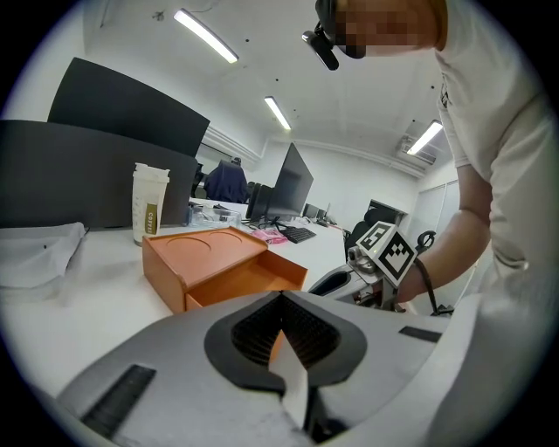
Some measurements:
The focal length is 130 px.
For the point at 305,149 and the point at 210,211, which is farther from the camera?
The point at 305,149
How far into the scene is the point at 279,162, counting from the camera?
Around 419 centimeters
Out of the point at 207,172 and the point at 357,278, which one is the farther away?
The point at 207,172
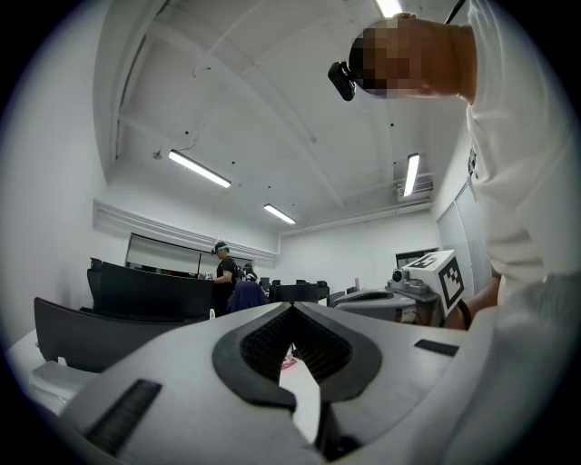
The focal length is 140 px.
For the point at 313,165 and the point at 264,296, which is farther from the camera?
The point at 313,165
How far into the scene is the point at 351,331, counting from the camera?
Around 5 centimeters
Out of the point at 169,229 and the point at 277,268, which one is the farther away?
The point at 277,268
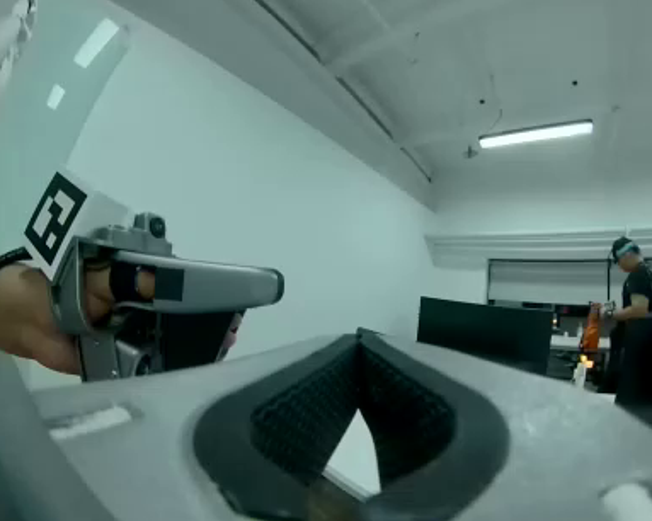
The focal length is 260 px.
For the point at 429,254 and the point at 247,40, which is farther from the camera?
The point at 429,254
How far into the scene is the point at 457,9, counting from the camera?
Around 126 centimeters
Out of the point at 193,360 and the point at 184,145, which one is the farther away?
The point at 184,145
